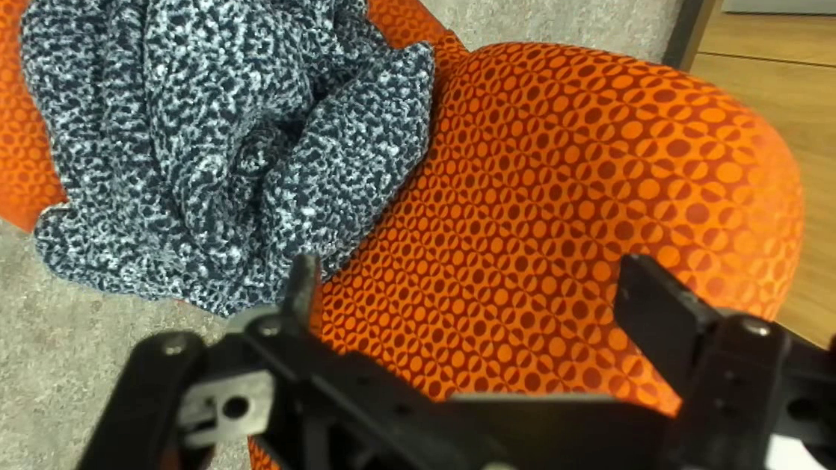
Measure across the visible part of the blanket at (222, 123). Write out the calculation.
Real span ≈ 35.4 cm
Edge pixels: (45, 123), (428, 123)
Span in the image = 428 − 45 = 383 px
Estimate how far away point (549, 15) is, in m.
1.265
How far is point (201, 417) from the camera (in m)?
0.111
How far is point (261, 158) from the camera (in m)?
0.494
